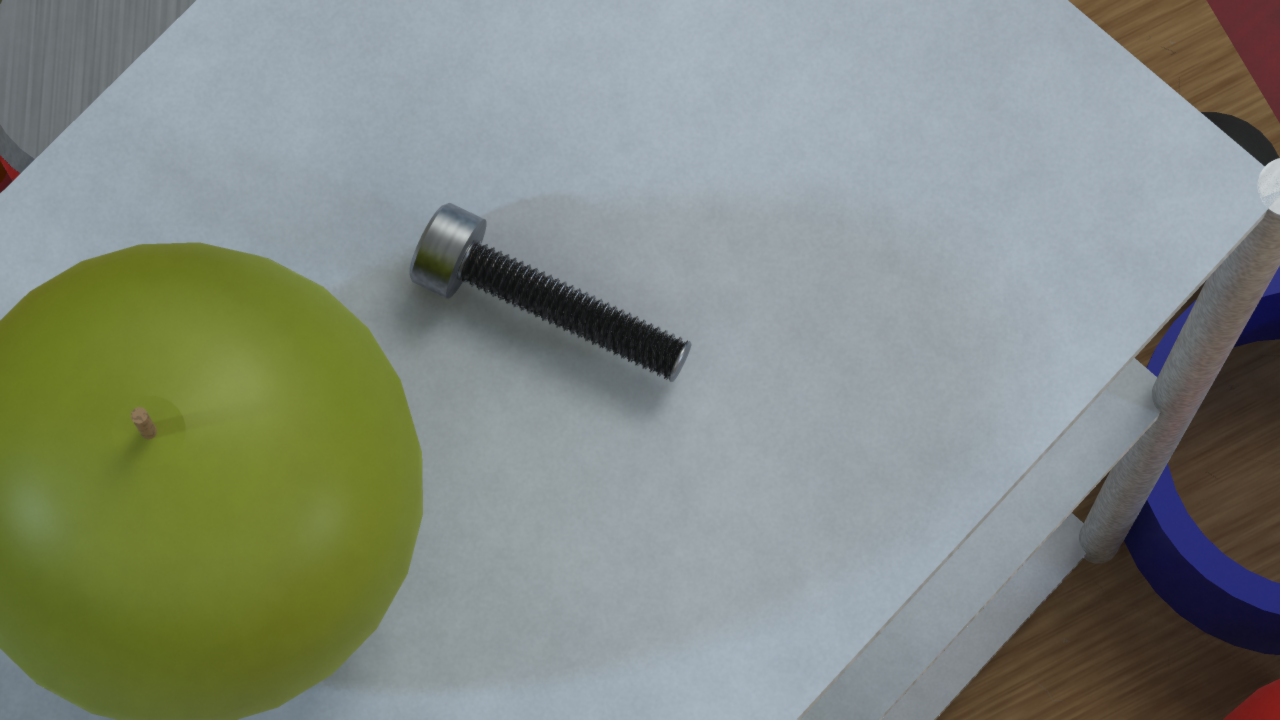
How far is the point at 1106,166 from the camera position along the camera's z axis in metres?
0.63

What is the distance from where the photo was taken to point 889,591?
0.61m

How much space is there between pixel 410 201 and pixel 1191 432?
0.35 meters

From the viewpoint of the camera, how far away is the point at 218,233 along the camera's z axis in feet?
2.08

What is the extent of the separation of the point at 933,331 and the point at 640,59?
0.07 m

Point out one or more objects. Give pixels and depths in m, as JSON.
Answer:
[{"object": "bolt", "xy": [535, 292], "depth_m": 0.618}]

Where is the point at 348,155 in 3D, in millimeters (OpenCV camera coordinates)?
(-51, -36, 636)

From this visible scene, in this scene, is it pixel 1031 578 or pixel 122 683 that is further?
pixel 1031 578

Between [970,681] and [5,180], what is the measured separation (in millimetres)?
285

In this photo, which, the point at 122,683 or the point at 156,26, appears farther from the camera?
the point at 156,26

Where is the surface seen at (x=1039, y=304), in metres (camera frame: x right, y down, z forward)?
(0.069, -0.010, 0.628)

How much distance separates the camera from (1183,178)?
63.3 centimetres

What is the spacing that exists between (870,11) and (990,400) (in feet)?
0.24

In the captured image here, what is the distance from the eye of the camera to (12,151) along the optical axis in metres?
0.83

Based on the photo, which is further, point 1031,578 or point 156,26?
point 1031,578

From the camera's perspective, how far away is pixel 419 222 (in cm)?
63.3

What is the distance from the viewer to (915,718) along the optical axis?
35.71 inches

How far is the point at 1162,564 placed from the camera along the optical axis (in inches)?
35.30
